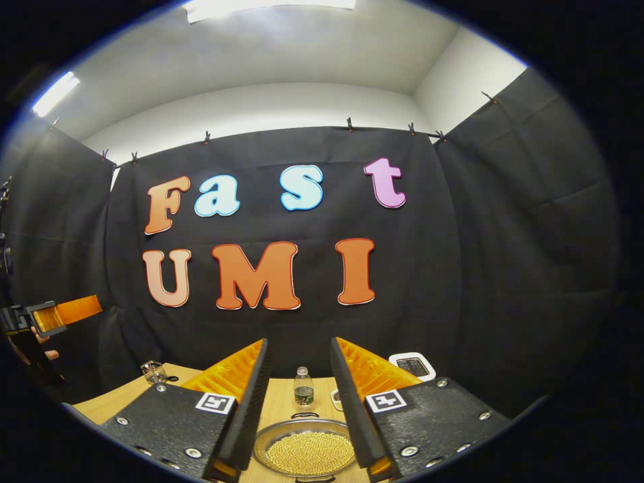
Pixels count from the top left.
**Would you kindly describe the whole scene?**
A wide-angle view looks past two black and orange gripper fingers toward a light wooden table holding a round pan of small yellowish pieces, a clear bottle and a few other items. Black cloth hangs around the area, with large colourful cut-out letters on it, and another orange-tipped device is visible at the left edge. The ceiling above is white with bright lights.

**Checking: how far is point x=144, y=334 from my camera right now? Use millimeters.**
641

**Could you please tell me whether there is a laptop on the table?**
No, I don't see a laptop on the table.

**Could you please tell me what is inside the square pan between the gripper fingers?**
The pan is actually round rather than square, and it holds many small yellowish pieces.

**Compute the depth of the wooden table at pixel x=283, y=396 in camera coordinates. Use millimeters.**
556

